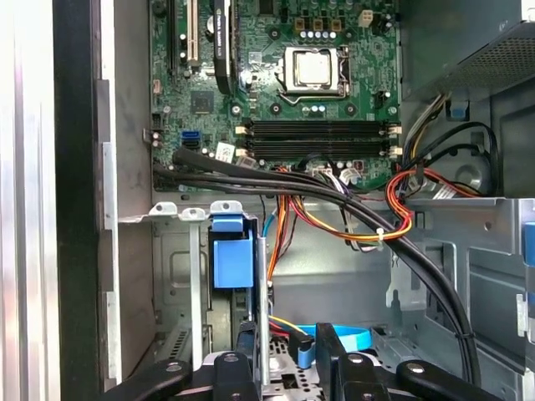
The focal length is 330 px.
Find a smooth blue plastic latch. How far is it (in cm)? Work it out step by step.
Position in the image: (232, 254)
Edges: (233, 240), (233, 287)
Size in the image = 287 - 240 = 47 px
Real size ~ 2.6 cm
Depth = focal length * real size / size in the image = 330 * 2.6 / 47 = 18.3 cm
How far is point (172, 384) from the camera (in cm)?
9.7
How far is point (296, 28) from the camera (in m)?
0.32
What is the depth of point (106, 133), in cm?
16.7
